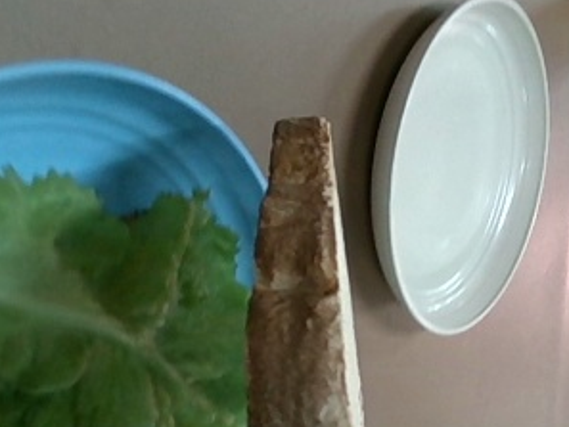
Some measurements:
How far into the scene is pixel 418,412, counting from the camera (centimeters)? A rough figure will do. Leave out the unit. 48
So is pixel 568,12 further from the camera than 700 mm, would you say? no
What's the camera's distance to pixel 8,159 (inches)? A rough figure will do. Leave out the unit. 9
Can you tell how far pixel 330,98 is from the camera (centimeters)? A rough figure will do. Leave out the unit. 35
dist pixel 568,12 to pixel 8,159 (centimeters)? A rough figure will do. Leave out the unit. 47
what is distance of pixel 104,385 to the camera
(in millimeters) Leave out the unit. 224
